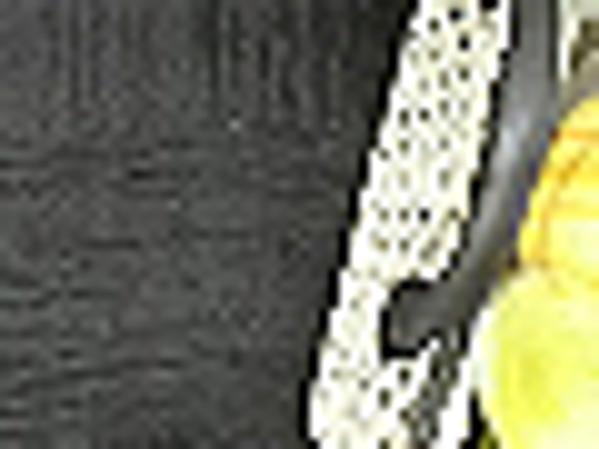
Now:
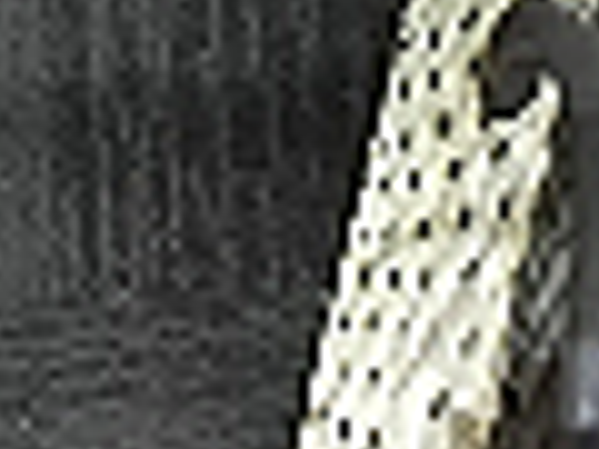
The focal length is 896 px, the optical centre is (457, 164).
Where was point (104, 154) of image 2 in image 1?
[226, 30]
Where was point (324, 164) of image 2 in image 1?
[372, 42]
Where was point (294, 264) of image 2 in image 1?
[350, 110]
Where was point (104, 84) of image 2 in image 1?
out of view
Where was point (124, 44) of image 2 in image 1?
out of view
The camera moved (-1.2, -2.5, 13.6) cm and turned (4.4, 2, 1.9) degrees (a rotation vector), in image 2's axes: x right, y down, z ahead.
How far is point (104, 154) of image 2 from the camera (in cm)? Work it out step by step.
In image 1: (226, 30)
Lens distortion: small
Without the rotation = (226, 30) rotated by (-4.4, -2, -1.9) degrees = (191, 107)
Disparity in x = 191 − 104 = 87 px
Pixels from centre = 191 − 457 = -266 px
Depth = (focal length × move right − pixels from centre × move ahead) ÷ disparity = (896 × (-1.2) − (-266) × 13.6) ÷ 87 = (-1075.2 − (-3617.6)) ÷ 87 = 2542.4 ÷ 87 = 29.2 cm
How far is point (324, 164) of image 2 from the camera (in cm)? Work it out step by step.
In image 1: (372, 42)
Lens distortion: small
Without the rotation = (372, 42) rotated by (-4.4, -2, -1.9) degrees = (338, 115)
Disparity in y = 115 − 164 = -49 px
Pixels from centre = 115 − 164 = -49 px
Depth = (focal length × move down − pixels from centre × move ahead) ÷ disparity = (896 × (-2.5) − (-49) × 13.6) ÷ (-49) = (-2240 − (-666.4)) ÷ (-49) = -1573.6 ÷ (-49) = 32.1 cm
